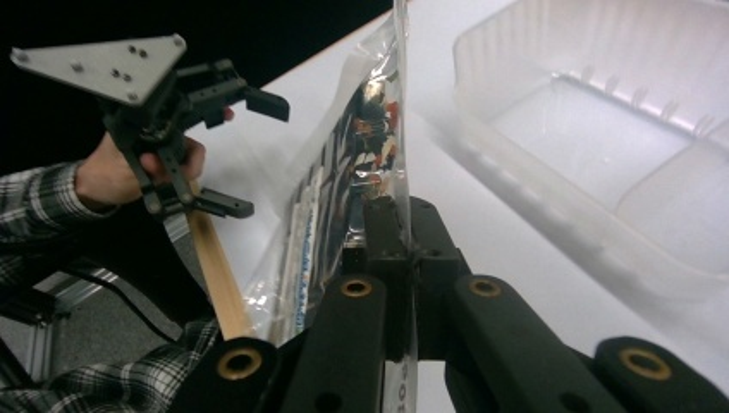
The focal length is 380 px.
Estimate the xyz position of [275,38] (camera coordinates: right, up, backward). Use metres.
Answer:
(-0.252, 0.480, -1.068)

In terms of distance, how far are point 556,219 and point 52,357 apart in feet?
5.749

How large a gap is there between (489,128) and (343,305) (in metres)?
0.261

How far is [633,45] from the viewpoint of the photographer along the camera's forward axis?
295 mm

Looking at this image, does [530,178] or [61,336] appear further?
[61,336]

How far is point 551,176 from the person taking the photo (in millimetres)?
258

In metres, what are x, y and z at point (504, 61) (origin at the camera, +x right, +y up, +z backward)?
(0.125, 0.129, -0.330)

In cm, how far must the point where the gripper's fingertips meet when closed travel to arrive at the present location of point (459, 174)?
23.4

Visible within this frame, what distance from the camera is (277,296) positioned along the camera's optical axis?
311 mm

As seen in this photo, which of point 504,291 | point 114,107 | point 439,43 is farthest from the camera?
point 439,43

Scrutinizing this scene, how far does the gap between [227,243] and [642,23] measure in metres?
0.392

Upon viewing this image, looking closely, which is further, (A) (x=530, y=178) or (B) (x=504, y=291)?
(A) (x=530, y=178)

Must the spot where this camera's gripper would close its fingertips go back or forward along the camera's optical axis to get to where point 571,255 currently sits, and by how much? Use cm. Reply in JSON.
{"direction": "forward", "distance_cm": 15.0}

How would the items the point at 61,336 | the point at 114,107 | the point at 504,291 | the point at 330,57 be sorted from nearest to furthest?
the point at 504,291, the point at 114,107, the point at 330,57, the point at 61,336

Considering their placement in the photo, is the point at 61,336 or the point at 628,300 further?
the point at 61,336

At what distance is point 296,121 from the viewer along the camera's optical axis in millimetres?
444

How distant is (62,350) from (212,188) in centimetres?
142.8

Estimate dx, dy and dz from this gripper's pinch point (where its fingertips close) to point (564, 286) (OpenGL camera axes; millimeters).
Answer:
(127, -48, -140)

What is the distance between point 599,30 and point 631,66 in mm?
40

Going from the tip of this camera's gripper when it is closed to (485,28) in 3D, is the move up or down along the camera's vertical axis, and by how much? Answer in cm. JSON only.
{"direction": "up", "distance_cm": 14.9}

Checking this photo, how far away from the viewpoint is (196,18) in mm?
913

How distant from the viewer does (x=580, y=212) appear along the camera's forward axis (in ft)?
0.831

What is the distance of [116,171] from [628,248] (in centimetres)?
38.2

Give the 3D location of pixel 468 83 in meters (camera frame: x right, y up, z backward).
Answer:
(0.091, 0.106, -0.324)

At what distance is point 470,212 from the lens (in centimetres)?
30.6

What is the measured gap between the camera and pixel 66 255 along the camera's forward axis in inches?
15.66

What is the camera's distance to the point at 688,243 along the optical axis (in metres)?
0.246
